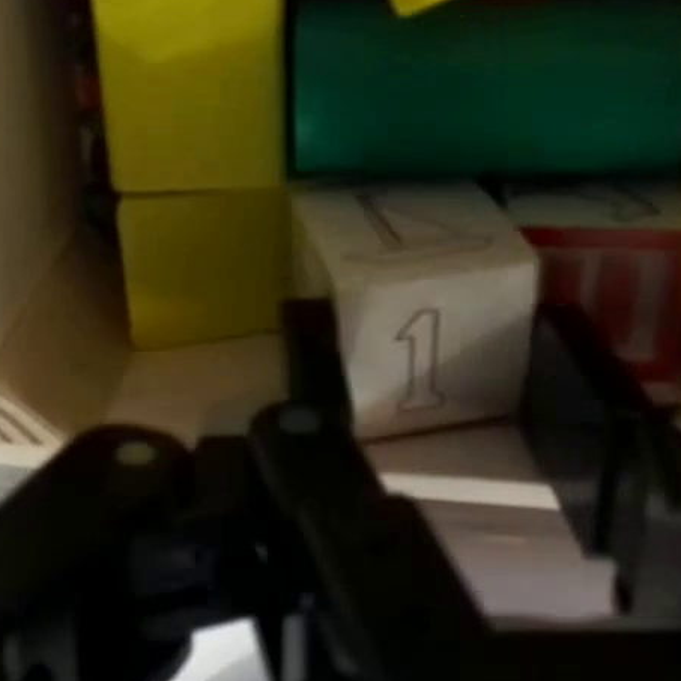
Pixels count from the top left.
Does nudging the red-and-white cube near <626, 284> toward the left edge of the picture mean closing in on the green cylinder near <498, 87> sideways? Answer: yes
Suppose a robot labels objects in order along a horizontal pass, and the red-and-white cube near <626, 284> gets an earlier label than the green cylinder near <498, 87>. Did it start at the left or right? Answer: right
